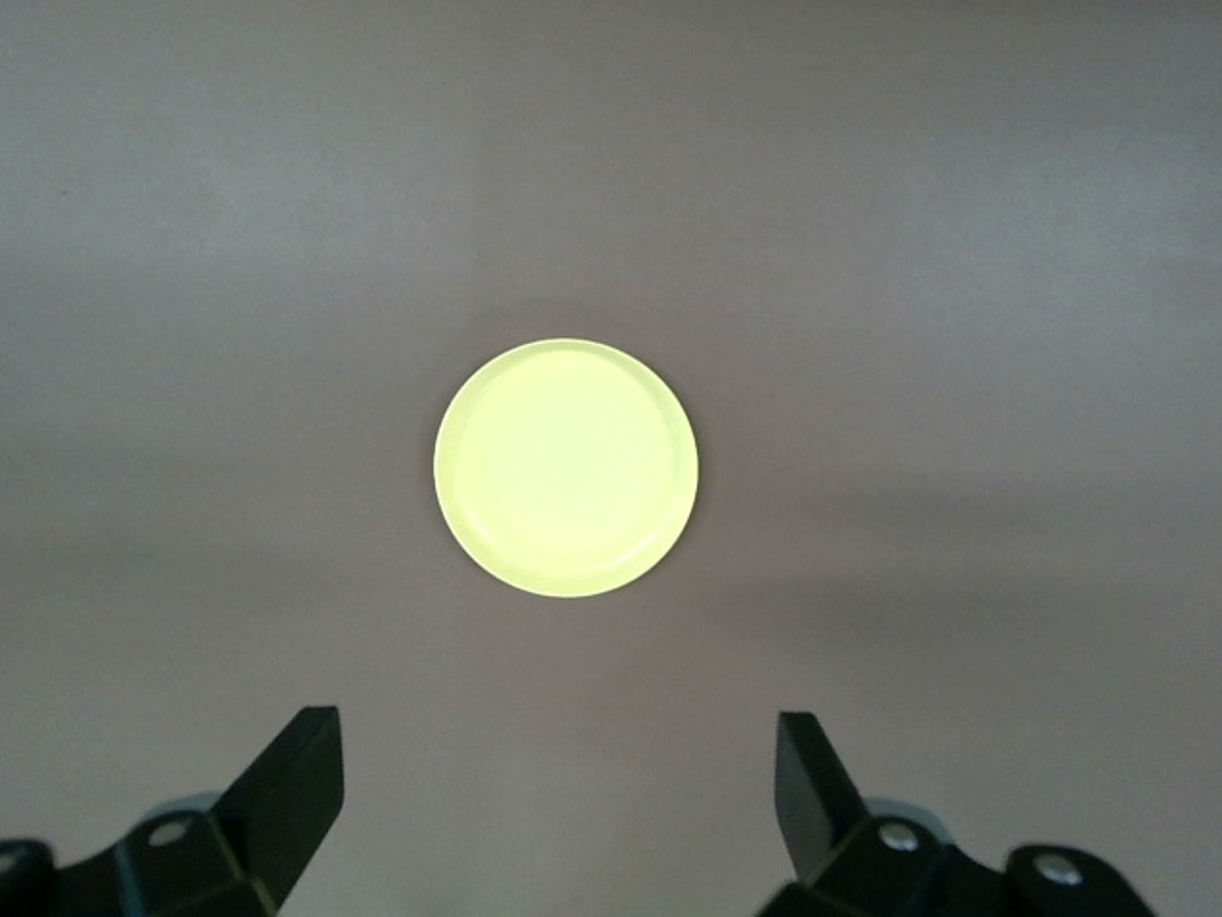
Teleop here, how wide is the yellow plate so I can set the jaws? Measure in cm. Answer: Around 18.3 cm.
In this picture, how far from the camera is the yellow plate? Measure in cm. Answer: Around 52.7 cm.
